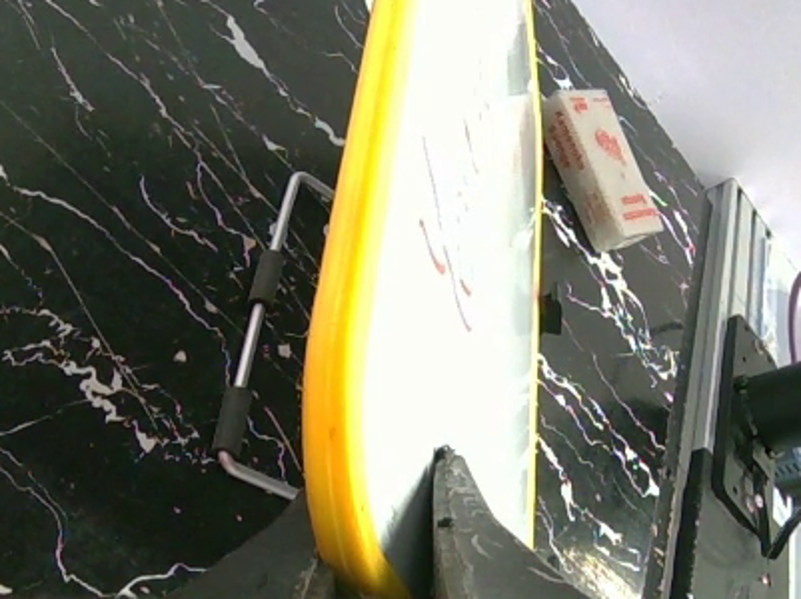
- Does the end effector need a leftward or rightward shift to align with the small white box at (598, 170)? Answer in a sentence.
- That's right.
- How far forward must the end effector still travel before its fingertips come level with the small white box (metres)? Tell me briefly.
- About 0.370 meters along the axis.
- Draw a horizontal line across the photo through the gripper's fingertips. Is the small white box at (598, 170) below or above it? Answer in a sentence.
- In the photo, the small white box at (598, 170) is above the gripper's fingertips.
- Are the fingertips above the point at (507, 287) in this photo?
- No.
